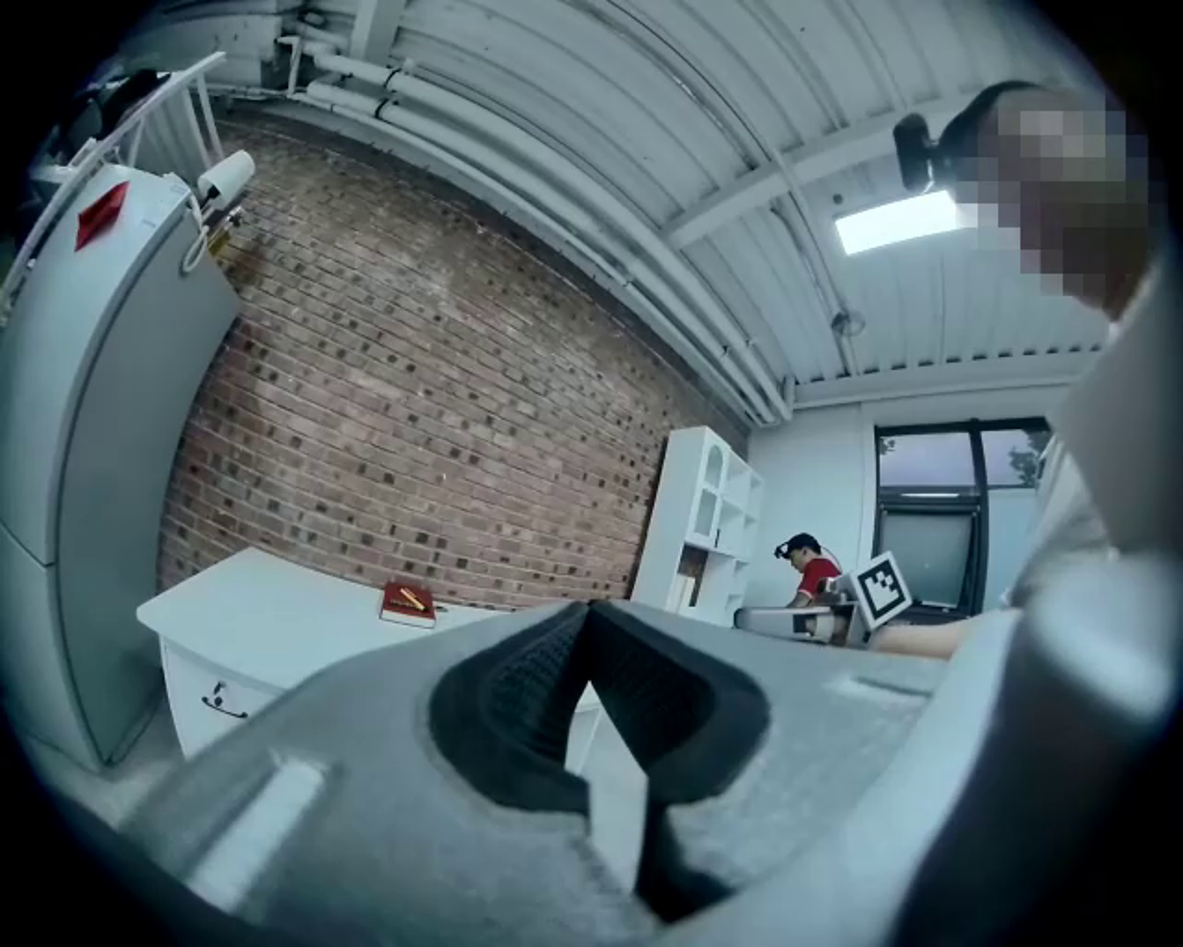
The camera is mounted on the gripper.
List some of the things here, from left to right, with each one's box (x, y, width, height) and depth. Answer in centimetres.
red book: [379, 581, 57, 46], 77.3 cm
white bookshelf: [630, 427, 133, 200], 157.0 cm

